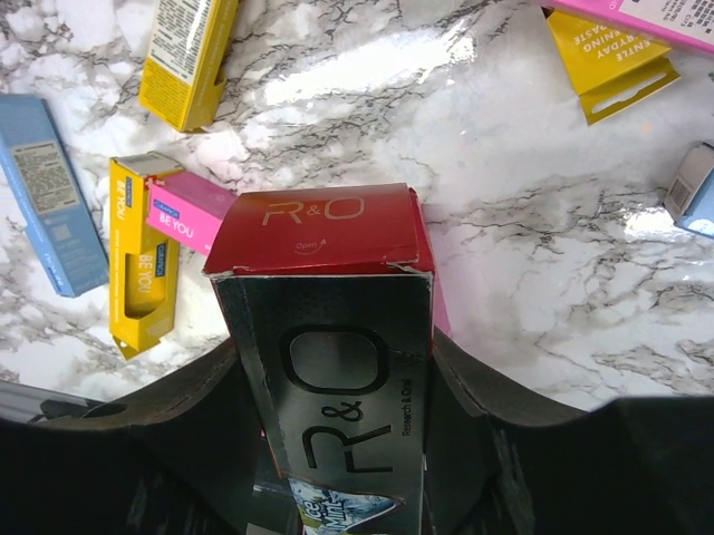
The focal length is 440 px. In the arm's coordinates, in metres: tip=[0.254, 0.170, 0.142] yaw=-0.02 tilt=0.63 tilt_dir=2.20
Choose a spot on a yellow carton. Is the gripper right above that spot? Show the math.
Yellow carton: pixel (182, 80)
Where the gripper would land: (439, 227)
Gap right in the image ≈ -0.146 m
Gap up in the image ≈ 0.083 m
Image right, in the arm's axes = (cos(yaw), sin(yaw)) = (cos(-0.02), sin(-0.02)) = (1.000, -0.020)
Image up, in the arm's axes = (-sin(yaw), cos(yaw)) = (0.020, 1.000)
Move = gap right * image right + gap up * image up = -0.146 * (1.000, -0.020) + 0.083 * (0.020, 1.000) = (-0.144, 0.086) m
New position = tip + move = (0.254, 0.170) + (-0.144, 0.086) = (0.110, 0.256) m
Distance to move = sqrt((-0.144)^2 + 0.086^2) = 0.168 m
Lined up (within 0.02 m)? 0.168 >= 0.02, so no
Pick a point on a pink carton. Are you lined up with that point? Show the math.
Pink carton: pixel (190, 206)
Where the gripper would land: (439, 227)
Gap right in the image ≈ -0.154 m
Gap up in the image ≈ 0.009 m
Image right, in the arm's axes = (cos(yaw), sin(yaw)) = (cos(-0.02), sin(-0.02)) = (1.000, -0.020)
Image up, in the arm's axes = (-sin(yaw), cos(yaw)) = (0.020, 1.000)
Move = gap right * image right + gap up * image up = -0.154 * (1.000, -0.020) + 0.009 * (0.020, 1.000) = (-0.154, 0.012) m
New position = tip + move = (0.254, 0.170) + (-0.154, 0.012) = (0.100, 0.182) m
Distance to move = sqrt((-0.154)^2 + 0.012^2) = 0.154 m
Lined up (within 0.02 m)? 0.154 >= 0.02, so no
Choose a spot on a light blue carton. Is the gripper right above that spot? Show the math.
Light blue carton: pixel (60, 229)
Where the gripper would land: (439, 227)
Gap right in the image ≈ -0.311 m
Gap up in the image ≈ -0.024 m
Image right, in the arm's axes = (cos(yaw), sin(yaw)) = (cos(-0.02), sin(-0.02)) = (1.000, -0.020)
Image up, in the arm's axes = (-sin(yaw), cos(yaw)) = (0.020, 1.000)
Move = gap right * image right + gap up * image up = -0.311 * (1.000, -0.020) + (-0.024) * (0.020, 1.000) = (-0.311, -0.018) m
New position = tip + move = (0.254, 0.170) + (-0.311, -0.018) = (-0.057, 0.152) m
Distance to move = sqrt((-0.311)^2 + (-0.018)^2) = 0.312 m
Lined up (within 0.02 m)? 0.312 >= 0.02, so no
